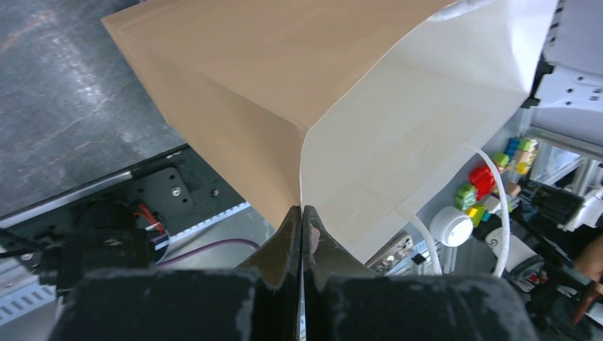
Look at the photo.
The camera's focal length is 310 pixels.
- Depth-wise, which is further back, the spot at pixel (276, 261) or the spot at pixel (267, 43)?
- the spot at pixel (267, 43)
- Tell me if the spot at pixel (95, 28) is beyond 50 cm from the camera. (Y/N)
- N
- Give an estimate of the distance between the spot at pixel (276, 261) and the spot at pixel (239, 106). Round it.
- about 8 cm
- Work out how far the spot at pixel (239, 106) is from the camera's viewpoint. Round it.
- about 13 cm
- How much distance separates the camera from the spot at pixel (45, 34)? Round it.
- about 29 cm
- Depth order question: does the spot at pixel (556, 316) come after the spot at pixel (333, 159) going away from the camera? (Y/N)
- Y
